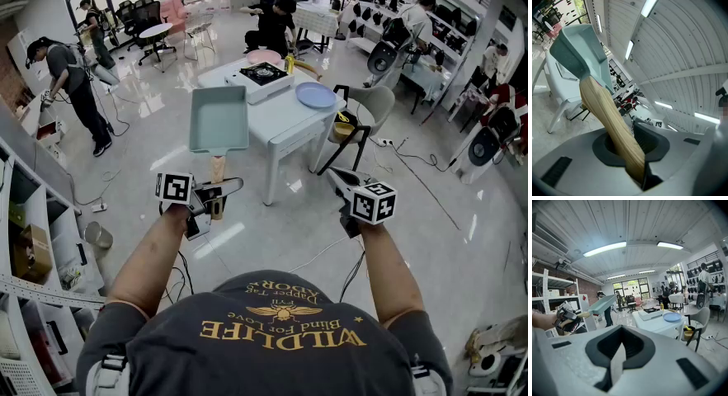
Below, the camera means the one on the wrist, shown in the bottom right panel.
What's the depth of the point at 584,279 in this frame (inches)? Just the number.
109.0
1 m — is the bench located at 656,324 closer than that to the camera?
Yes.
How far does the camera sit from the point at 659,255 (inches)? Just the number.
105.0
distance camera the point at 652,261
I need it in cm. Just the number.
324.6
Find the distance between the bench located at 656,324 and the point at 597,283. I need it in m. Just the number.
4.768
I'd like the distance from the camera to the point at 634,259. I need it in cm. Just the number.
282.6
